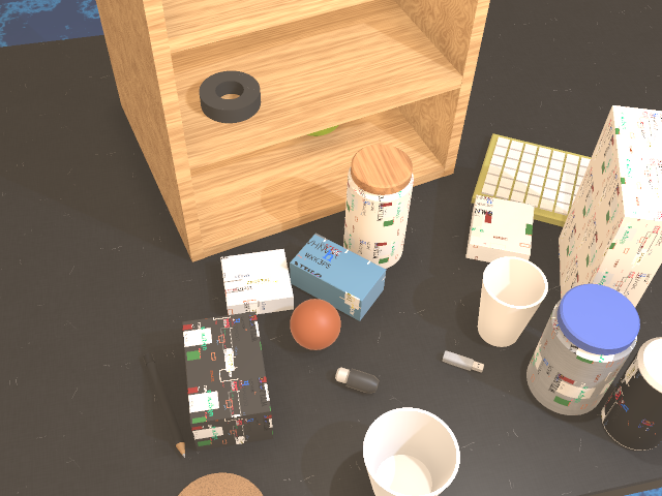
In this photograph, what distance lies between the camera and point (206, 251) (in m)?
0.94

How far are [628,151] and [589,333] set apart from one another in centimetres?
18.6

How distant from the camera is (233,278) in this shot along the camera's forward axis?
0.89 metres

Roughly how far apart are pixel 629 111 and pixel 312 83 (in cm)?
34.8

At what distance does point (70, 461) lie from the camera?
2.543ft

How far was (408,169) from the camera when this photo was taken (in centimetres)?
83.7

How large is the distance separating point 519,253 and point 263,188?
0.33m

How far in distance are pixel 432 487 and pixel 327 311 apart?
0.692 feet

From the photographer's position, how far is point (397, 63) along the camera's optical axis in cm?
92.3

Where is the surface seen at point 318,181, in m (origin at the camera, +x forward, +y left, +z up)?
(1.008, 0.017, 0.088)

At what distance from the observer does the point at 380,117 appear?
1090mm

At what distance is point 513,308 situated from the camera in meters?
0.80

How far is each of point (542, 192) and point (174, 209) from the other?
0.47 metres

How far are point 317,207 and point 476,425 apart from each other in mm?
339

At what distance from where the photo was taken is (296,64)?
917mm

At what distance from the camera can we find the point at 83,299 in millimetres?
900

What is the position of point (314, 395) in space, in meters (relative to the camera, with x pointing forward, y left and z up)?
(0.829, 0.017, -0.160)

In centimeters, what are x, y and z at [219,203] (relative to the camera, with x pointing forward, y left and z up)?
(98.0, 14.3, 5.8)
